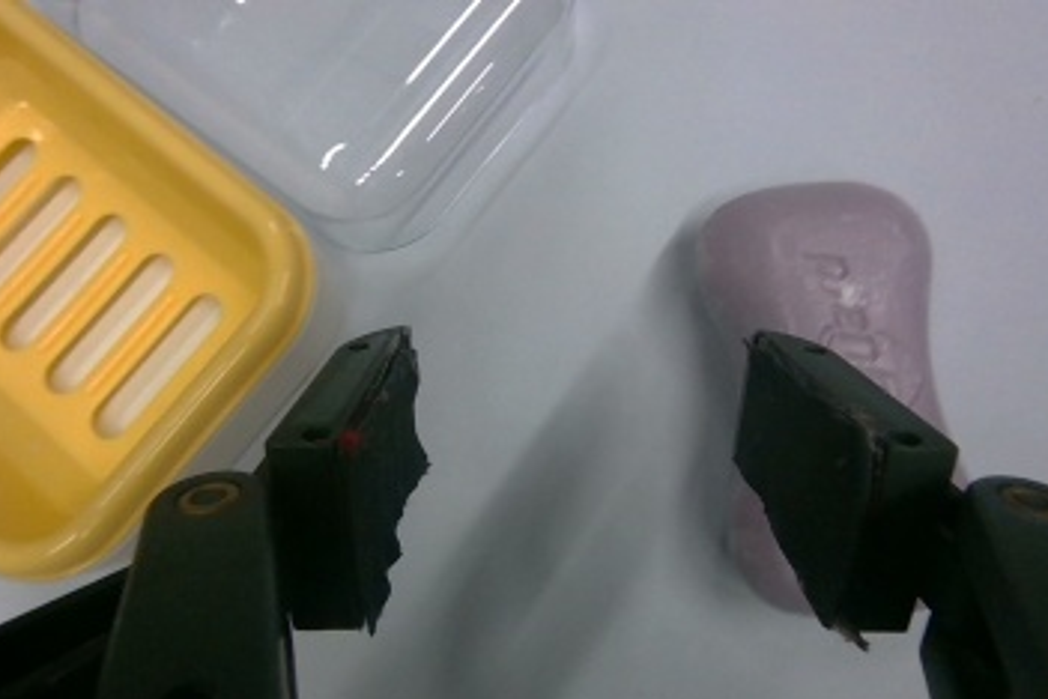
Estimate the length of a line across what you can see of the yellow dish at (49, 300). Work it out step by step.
True span ~ 10.7 cm
Edge pixels: (101, 67), (101, 554)
Span in the image = 554 - 67 = 487 px
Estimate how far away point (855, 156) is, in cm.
17.0
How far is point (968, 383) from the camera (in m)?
0.158
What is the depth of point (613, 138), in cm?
17.4
